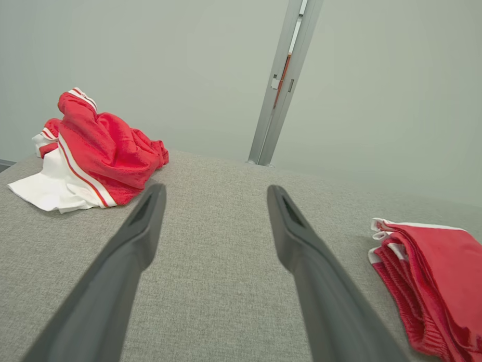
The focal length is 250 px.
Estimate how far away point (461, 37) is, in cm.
61.2
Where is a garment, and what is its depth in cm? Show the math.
Location: (103, 158)
Endpoints: (61, 212), (120, 119)
Size in the image = √((120 − 61)² + (212 − 119)²) = 110 px
Actual size ≈ 14.4 cm
Depth = focal length × actual size ÷ size in the image = 250 × 14.4 ÷ 110 = 32.7 cm
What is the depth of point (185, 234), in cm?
28.0
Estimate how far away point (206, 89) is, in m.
0.719
